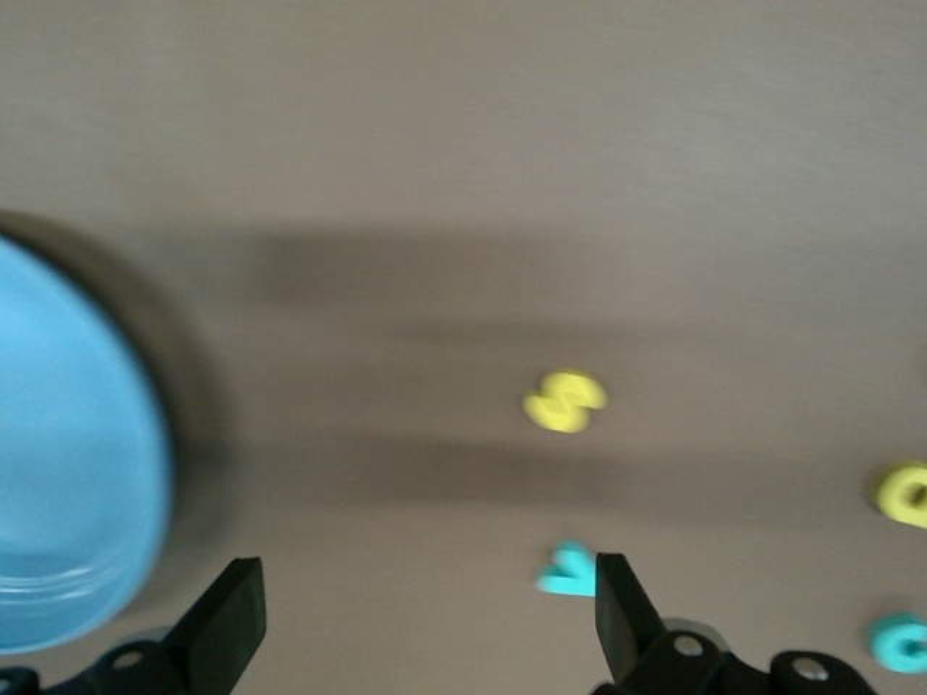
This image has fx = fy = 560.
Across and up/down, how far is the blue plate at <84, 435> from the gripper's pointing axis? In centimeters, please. 15.3 cm left, 2.1 cm up.
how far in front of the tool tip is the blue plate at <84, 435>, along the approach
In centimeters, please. 7.5 cm.
